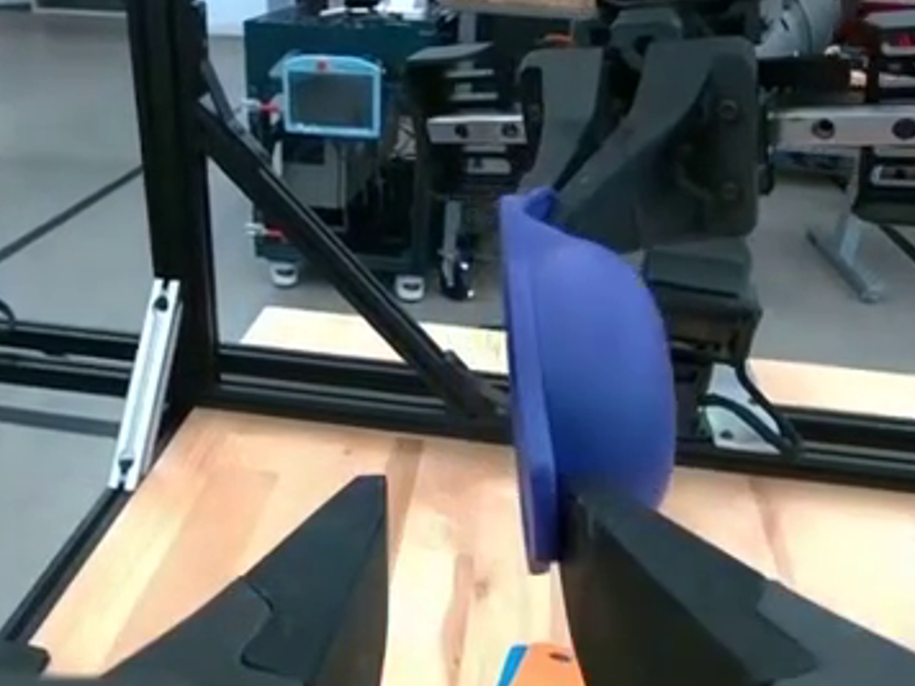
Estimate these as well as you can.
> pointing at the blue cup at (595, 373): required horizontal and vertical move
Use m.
right 0.018 m / up 0.014 m
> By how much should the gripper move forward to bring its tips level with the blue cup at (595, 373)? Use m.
about 0.011 m
